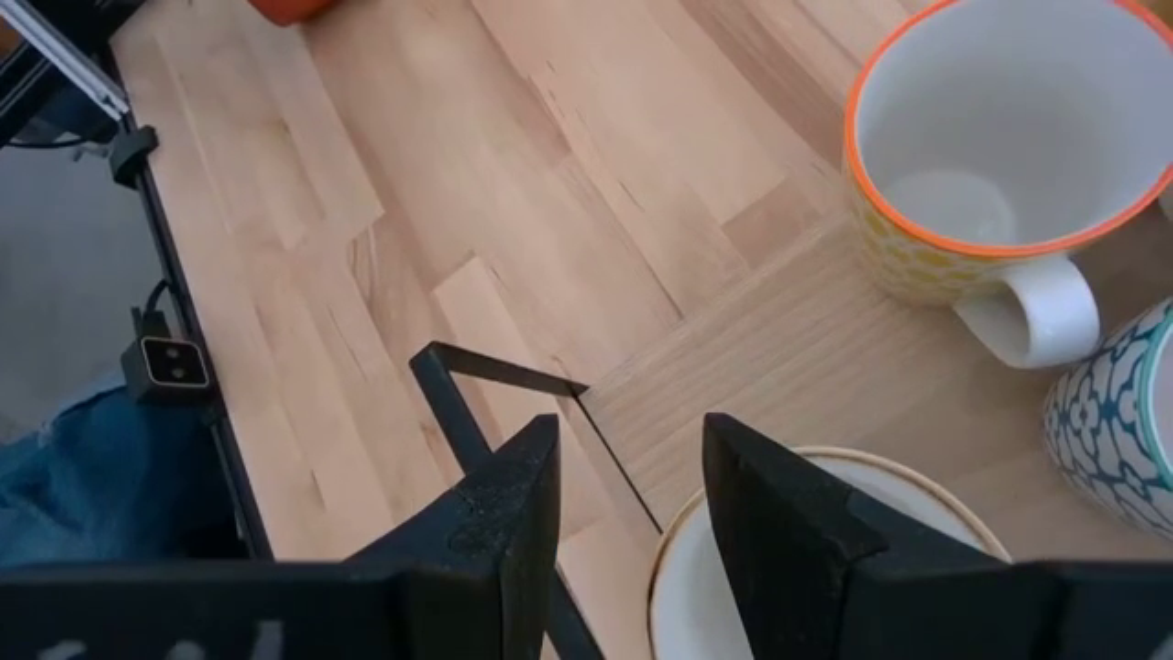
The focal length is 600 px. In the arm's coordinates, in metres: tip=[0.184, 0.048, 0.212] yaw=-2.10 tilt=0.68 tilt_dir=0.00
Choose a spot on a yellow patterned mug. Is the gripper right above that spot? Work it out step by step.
Yellow patterned mug: pixel (999, 154)
Spot straight below the gripper: (766, 455)
Offset right in the picture ≈ 0.106 m
Offset up in the picture ≈ 0.118 m
Picture right, in the arm's axes = (cos(yaw), sin(yaw)) = (cos(-2.10), sin(-2.10)) = (-0.505, -0.863)
Picture up, in the arm's axes = (-sin(yaw), cos(yaw)) = (0.863, -0.505)
Move = offset right × picture right + offset up × picture up = 0.106 × (-0.505, -0.863) + 0.118 × (0.863, -0.505) = (0.048, -0.151) m
Goal = tip + move = (0.184, 0.048) + (0.048, -0.151) = (0.232, -0.103) m
Distance to move = √(0.048² + (-0.151)²) = 0.158 m
Lined up (within 0.02 m)? 0.158 ≥ 0.02, so no
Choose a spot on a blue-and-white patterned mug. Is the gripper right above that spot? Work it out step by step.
Blue-and-white patterned mug: pixel (1118, 422)
Spot straight below the gripper: (766, 455)
Offset right in the picture ≈ 0.104 m
Offset up in the picture ≈ 0.005 m
Picture right, in the arm's axes = (cos(yaw), sin(yaw)) = (cos(-2.10), sin(-2.10)) = (-0.505, -0.863)
Picture up, in the arm's axes = (-sin(yaw), cos(yaw)) = (0.863, -0.505)
Move = offset right × picture right + offset up × picture up = 0.104 × (-0.505, -0.863) + 0.005 × (0.863, -0.505) = (-0.048, -0.092) m
Goal = tip + move = (0.184, 0.048) + (-0.048, -0.092) = (0.136, -0.044) m
Distance to move = √((-0.048)² + (-0.092)²) = 0.104 m
Lined up (within 0.02 m)? 0.104 ≥ 0.02, so no
